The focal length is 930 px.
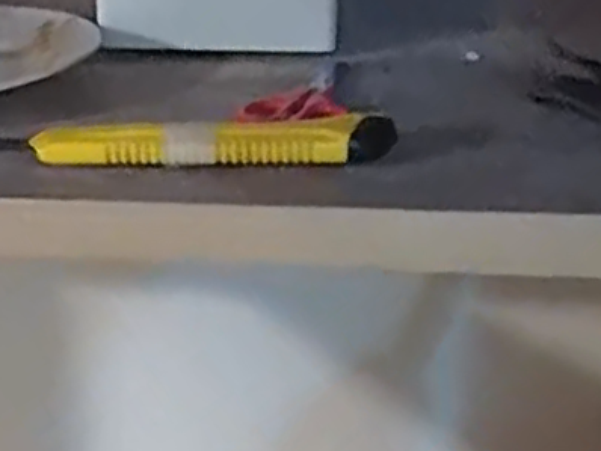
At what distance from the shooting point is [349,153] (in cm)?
37.3

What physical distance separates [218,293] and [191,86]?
26.4cm

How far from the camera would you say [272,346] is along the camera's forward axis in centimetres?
77.1

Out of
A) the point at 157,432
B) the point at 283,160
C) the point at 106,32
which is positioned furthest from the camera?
the point at 157,432

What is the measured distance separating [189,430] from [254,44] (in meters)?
0.399

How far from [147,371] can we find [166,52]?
0.336 m

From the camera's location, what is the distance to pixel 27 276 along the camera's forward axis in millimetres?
693

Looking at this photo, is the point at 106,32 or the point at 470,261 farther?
the point at 106,32

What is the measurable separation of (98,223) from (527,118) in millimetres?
213

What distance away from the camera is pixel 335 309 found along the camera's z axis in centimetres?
74.5

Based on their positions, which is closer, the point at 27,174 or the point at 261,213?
the point at 261,213

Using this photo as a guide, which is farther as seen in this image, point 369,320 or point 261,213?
point 369,320

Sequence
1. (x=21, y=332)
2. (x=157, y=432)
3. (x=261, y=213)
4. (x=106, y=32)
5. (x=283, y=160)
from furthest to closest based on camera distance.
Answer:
(x=157, y=432) → (x=21, y=332) → (x=106, y=32) → (x=283, y=160) → (x=261, y=213)

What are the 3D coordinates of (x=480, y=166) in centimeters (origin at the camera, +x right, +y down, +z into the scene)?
(7.1, -2.3, 38.3)

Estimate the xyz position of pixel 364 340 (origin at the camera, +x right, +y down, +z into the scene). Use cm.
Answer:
(5.0, 9.1, 75.1)

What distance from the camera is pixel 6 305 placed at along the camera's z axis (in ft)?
2.326

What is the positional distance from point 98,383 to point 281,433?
0.161 meters

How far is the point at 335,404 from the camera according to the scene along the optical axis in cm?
78.1

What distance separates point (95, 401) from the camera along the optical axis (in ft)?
2.586

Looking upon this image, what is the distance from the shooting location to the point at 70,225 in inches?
13.26

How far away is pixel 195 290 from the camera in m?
0.740

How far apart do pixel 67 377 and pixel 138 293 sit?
4.18 inches

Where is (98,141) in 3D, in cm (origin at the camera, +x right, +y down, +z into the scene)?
(-8.0, -3.4, 36.7)
